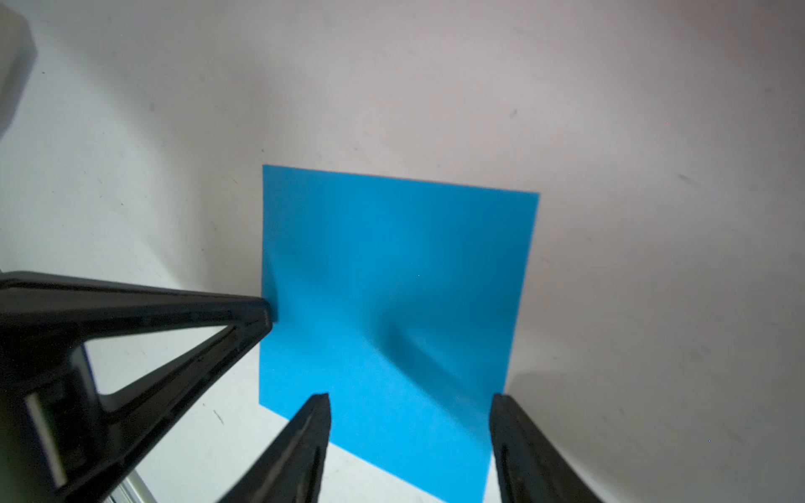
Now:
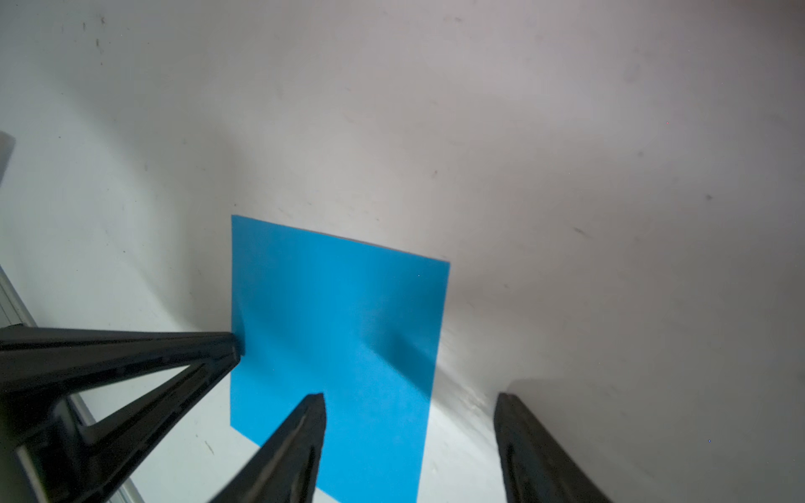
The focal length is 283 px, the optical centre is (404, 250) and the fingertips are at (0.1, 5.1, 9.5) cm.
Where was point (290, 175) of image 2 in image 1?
[334, 116]
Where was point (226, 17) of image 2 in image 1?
out of view
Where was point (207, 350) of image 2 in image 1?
[238, 312]
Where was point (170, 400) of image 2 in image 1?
[197, 366]
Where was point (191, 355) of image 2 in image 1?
[222, 314]
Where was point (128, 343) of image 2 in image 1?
[153, 294]
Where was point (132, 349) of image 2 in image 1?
[159, 300]
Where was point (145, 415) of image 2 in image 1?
[170, 382]
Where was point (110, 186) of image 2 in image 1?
[105, 129]
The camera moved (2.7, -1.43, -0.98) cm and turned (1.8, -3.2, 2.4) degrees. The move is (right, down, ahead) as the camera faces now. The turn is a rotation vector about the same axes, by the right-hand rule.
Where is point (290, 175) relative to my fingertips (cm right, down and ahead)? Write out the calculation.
In image 1: (334, 116)
Lens distortion: small
With the camera's turn undone = (334, 116) rotated by (-1.8, 3.2, -2.4) degrees = (346, 131)
Disparity in x = 346 - 290 = 56 px
Pixels from centre = 346 - 404 = -58 px
Depth = (focal length × move right - pixels from centre × move ahead) / disparity = (283 × 2.7 - (-58) × (-0.98)) / 56 = (764.1 - 56.84) / 56 = 707.26 / 56 = 12.6 cm
Right of the camera ≈ -5.1 cm
Down from the camera ≈ -3.1 cm
Offset = (right, down, depth) - fingertips = (-5.1, -3.1, 12.6) - (0.1, 5.1, 9.5) = (-5.2, -8.2, 3.1) cm
Is that point where the fingertips would close? no
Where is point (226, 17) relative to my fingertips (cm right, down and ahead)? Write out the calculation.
In image 1: out of view, so can't triangulate
Depth ≈ 12.9 cm
Right of the camera ≈ -8.2 cm
Down from the camera ≈ -9.9 cm
Offset = (right, down, depth) - fingertips = (-8.2, -9.9, 12.9) - (0.1, 5.1, 9.5) = (-8.3, -15.0, 3.4) cm
Is that point where the fingertips would close? no
